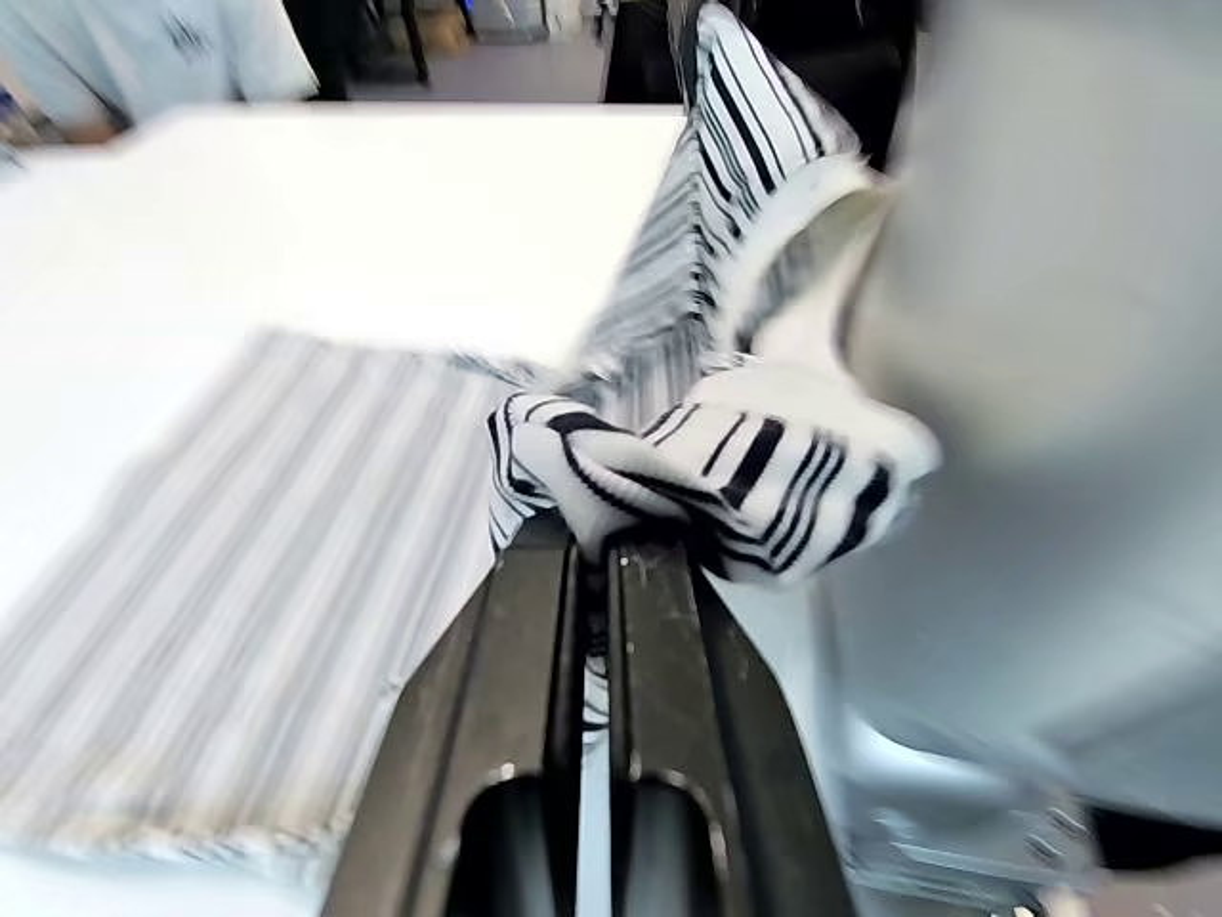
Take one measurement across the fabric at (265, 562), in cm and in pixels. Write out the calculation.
Real size ~ 29.9 cm
Edge pixels: (111, 852), (378, 351)
Size in pixels = sqrt((378 - 111)**2 + (852 - 351)**2) = 568 px
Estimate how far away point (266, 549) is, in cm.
29.3
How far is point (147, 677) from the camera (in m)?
0.249
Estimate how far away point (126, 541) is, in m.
0.297
